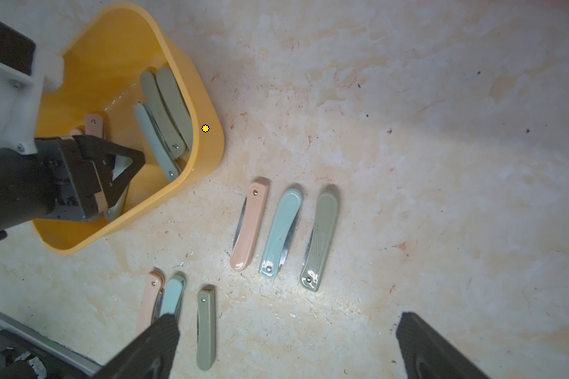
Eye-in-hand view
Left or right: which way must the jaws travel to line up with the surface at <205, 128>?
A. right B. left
B. left
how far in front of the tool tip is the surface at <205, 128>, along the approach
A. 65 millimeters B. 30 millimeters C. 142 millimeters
C. 142 millimeters
